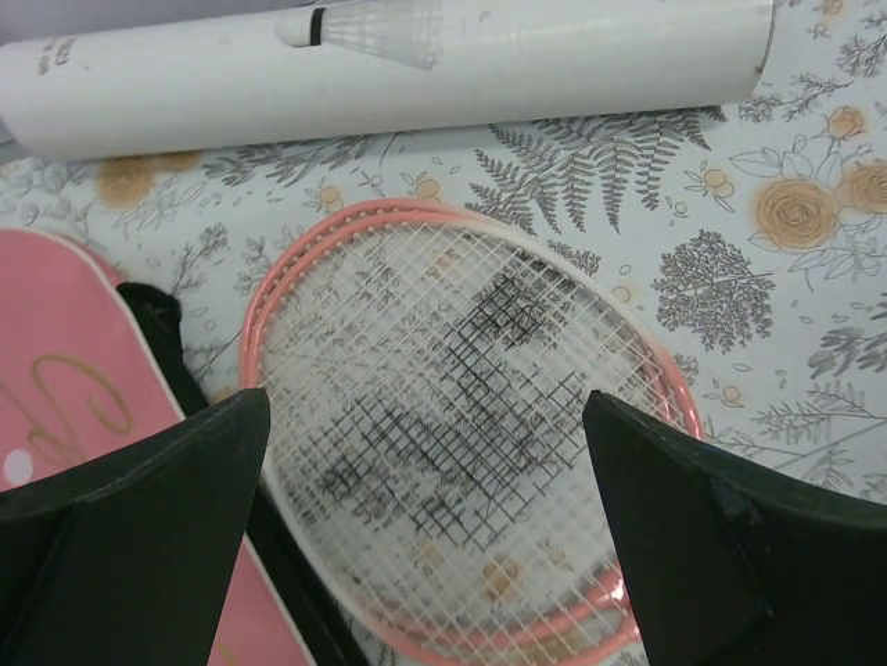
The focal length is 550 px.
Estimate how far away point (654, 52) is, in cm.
24.1
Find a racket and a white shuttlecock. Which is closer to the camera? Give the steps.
Racket: pixel (426, 347), depth ≈ 29.2 cm
White shuttlecock: pixel (398, 31), depth ≈ 25.7 cm
Depths: 25.7 < 29.2
Answer: white shuttlecock
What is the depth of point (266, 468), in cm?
27.9
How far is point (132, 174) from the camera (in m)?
0.341
